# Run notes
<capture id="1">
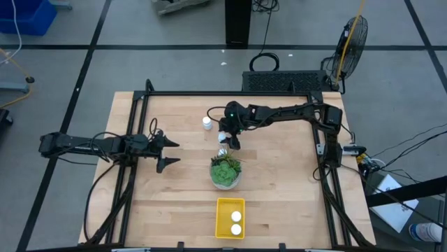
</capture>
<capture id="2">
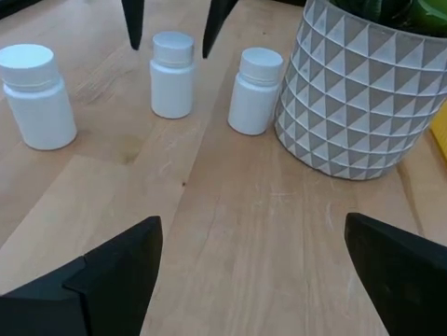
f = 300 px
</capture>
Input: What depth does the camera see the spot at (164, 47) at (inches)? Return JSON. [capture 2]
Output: {"estimate_in": 9.5}
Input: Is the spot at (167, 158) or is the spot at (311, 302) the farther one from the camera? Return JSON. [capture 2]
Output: {"estimate": "spot at (167, 158)"}
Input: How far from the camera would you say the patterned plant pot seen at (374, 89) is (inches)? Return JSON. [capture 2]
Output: {"estimate_in": 8.0}
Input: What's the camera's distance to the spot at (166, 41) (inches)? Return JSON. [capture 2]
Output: {"estimate_in": 9.7}
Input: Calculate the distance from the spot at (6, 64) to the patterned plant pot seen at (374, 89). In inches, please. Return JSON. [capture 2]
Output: {"estimate_in": 9.6}
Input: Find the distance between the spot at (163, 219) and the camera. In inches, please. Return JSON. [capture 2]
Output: {"estimate_in": 8.3}
